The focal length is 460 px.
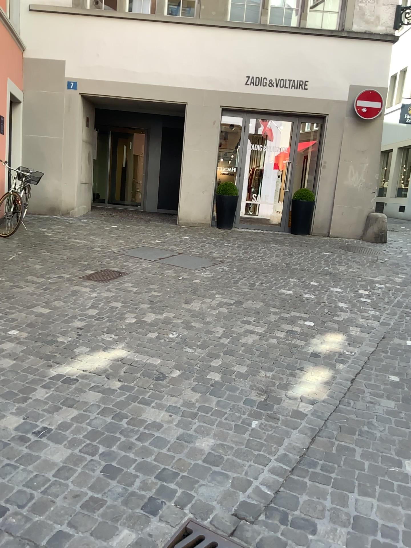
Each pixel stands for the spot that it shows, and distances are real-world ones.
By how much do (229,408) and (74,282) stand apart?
2758 millimetres

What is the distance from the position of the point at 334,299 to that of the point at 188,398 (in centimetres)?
263

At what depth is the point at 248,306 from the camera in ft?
14.8

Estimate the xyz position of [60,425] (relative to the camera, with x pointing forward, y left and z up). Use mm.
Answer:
(2365, 760, -797)

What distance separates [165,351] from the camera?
11.0 ft

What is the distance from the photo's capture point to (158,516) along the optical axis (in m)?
1.82

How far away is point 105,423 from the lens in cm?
241

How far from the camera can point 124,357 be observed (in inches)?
126

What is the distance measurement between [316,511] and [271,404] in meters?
0.84

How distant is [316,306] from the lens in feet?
15.2

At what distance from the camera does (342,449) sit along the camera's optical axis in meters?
2.32

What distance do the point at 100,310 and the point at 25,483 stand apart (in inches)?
86.9

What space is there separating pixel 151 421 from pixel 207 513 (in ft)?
2.30

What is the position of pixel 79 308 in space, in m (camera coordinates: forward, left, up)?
(4.09, 1.14, -0.32)

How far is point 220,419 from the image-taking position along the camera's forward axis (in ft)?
8.28

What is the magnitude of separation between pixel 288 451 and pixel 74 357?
1.60m

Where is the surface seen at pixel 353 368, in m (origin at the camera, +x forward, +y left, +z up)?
(3.26, -1.05, -0.68)

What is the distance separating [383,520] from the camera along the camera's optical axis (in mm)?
1873
